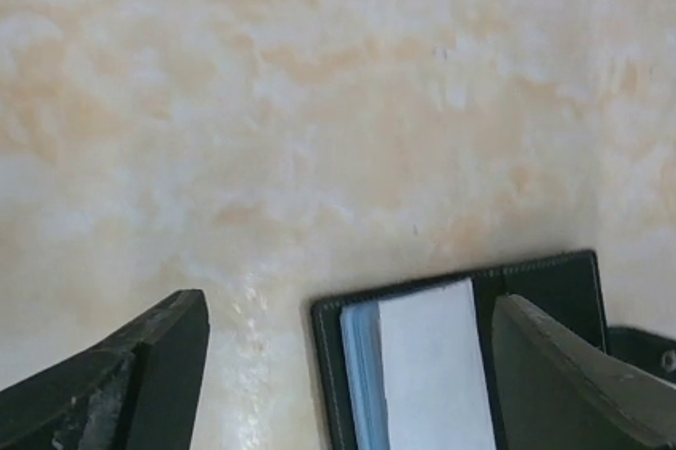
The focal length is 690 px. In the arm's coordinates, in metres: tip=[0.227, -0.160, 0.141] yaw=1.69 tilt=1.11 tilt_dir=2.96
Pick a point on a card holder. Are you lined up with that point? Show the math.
Card holder: at (555, 280)
Where the gripper would land if lowered straight down: (173, 320)
Gap right in the image ~ 0.184 m
Gap up in the image ~ 0.020 m
Image right, in the arm's axes = (cos(yaw), sin(yaw)) = (cos(1.69), sin(1.69)) = (-0.119, 0.993)
Image up, in the arm's axes = (-sin(yaw), cos(yaw)) = (-0.993, -0.119)
Move = gap right * image right + gap up * image up = 0.184 * (-0.119, 0.993) + 0.020 * (-0.993, -0.119) = (-0.042, 0.180) m
Target = tip + move = (0.227, -0.160) + (-0.042, 0.180) = (0.185, 0.020) m
Length of the move = sqrt((-0.042)**2 + 0.180**2) = 0.185 m
Lined up (within 0.02 m)? 0.185 >= 0.02, so no
